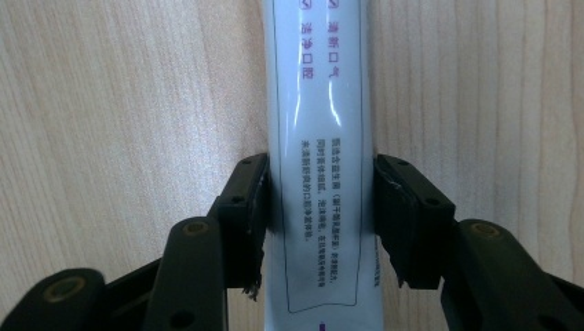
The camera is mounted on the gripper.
Input: From where the camera is, is pixel (371, 58) the more distant one compared to the white toothpaste tube at (320, 138)? Return a boolean.
Output: true
Input: Out of pixel (409, 171) and pixel (503, 159), which is closer in?
Output: pixel (409, 171)
Input: How far does the camera sit from pixel (455, 84)?
Output: ~0.104m
